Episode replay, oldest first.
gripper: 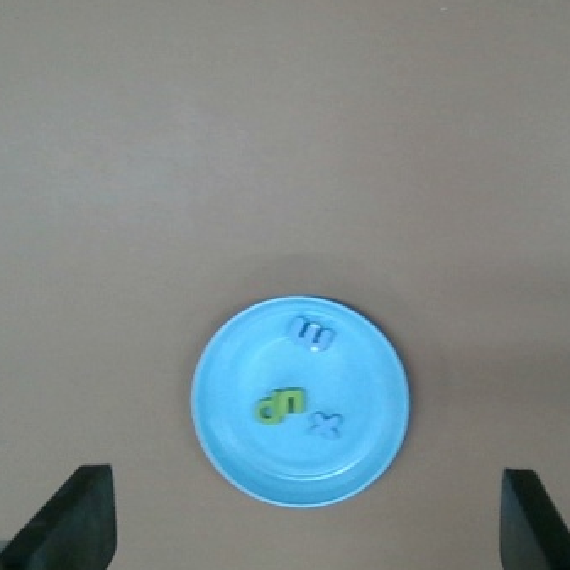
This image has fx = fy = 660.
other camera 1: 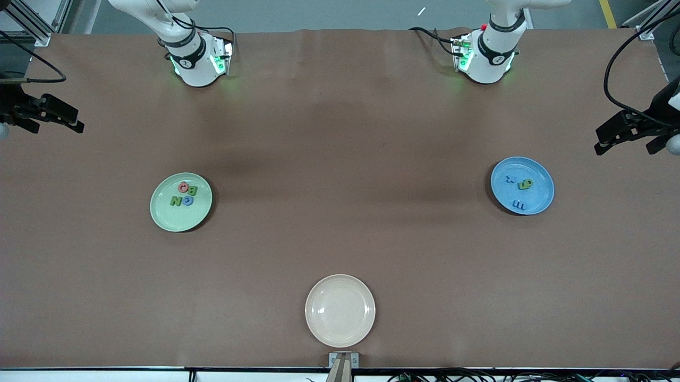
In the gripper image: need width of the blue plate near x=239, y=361 8.0 inches
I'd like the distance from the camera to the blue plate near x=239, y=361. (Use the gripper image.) 24.6 inches
